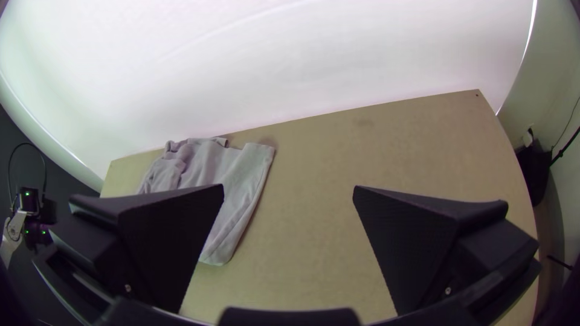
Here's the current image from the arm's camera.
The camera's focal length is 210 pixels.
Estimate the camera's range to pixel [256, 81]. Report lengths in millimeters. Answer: Around 379 millimeters.
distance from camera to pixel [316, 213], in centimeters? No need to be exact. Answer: Close to 30 centimeters.
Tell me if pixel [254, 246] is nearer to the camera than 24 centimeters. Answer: No.
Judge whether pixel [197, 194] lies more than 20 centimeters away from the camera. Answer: No.
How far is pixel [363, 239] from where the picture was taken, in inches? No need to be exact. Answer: Maybe 10 inches.
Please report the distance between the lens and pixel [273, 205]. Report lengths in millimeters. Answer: Around 334 millimeters.
